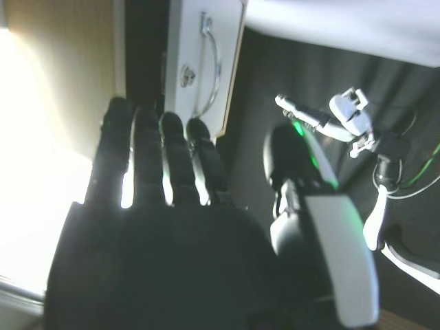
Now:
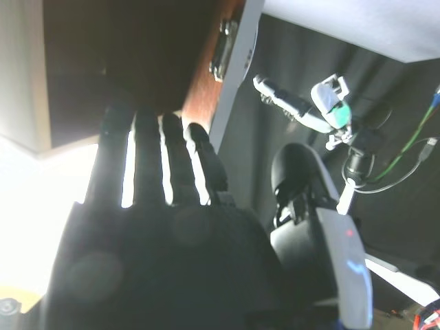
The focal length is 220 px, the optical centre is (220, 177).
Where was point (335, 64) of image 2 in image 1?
[361, 78]
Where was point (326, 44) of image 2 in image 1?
[350, 60]
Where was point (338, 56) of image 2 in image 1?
[363, 70]
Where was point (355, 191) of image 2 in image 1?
[388, 197]
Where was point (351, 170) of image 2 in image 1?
[380, 176]
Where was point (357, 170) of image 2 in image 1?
[386, 176]
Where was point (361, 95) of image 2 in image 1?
[390, 105]
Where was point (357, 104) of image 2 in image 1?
[386, 115]
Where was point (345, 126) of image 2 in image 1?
[366, 133]
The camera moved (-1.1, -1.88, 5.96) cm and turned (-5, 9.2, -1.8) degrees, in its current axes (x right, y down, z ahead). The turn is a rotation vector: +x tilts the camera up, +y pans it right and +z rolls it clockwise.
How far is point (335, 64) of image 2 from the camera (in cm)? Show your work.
Same point in image 1: (361, 78)
Lens distortion: too large to triangulate
Depth ≈ 80.4 cm
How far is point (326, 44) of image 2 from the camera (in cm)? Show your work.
Same point in image 1: (350, 60)
Lens distortion: too large to triangulate
Depth ≈ 78.4 cm
